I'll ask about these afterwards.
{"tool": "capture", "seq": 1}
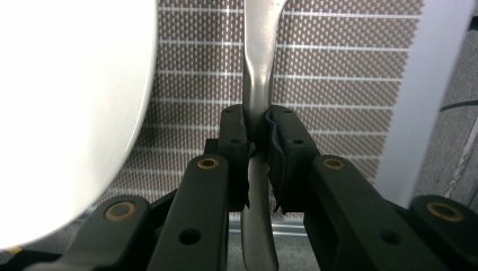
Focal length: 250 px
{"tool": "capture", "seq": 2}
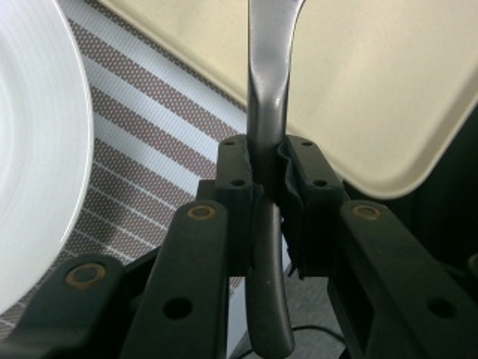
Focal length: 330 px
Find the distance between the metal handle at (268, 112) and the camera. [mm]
98 mm
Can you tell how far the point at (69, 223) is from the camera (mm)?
150 mm
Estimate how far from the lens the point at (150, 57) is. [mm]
176 mm
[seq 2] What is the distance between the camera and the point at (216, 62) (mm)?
180 mm
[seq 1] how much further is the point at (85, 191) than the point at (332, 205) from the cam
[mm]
42 mm
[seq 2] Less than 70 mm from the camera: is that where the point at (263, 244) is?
No
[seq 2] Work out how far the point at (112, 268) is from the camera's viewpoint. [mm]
62 mm
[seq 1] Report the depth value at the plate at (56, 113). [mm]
106 mm
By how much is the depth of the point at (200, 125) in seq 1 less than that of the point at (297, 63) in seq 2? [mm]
69 mm
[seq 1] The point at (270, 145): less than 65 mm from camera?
No
